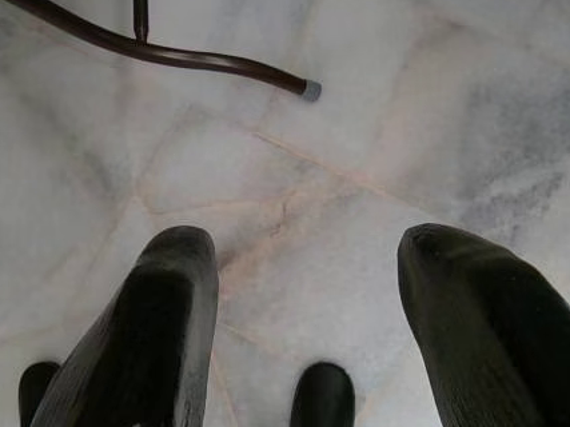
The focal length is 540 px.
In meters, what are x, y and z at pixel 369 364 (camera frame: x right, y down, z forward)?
(0.099, 0.181, 0.653)

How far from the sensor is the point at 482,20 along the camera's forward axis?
0.746 m

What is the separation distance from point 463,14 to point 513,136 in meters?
0.184

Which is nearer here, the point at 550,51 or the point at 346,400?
the point at 346,400

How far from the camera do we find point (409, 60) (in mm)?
739

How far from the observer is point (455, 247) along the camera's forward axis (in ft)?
0.286

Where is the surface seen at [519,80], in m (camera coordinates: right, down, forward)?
(0.301, -0.171, 0.722)

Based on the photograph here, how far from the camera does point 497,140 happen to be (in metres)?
0.706

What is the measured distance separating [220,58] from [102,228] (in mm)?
280

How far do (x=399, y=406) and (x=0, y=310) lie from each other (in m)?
0.533

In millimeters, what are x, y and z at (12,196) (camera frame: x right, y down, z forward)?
(-389, -23, 742)

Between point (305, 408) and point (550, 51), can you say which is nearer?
point (305, 408)

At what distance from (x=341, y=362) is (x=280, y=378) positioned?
75mm

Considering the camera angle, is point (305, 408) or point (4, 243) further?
point (4, 243)

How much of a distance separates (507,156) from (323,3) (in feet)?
1.063

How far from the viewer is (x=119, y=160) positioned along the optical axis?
738 millimetres

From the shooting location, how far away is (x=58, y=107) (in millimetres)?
767

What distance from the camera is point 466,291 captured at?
0.077m

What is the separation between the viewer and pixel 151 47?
61.4cm

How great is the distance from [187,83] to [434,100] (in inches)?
13.19

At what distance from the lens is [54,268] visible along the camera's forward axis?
2.339 feet
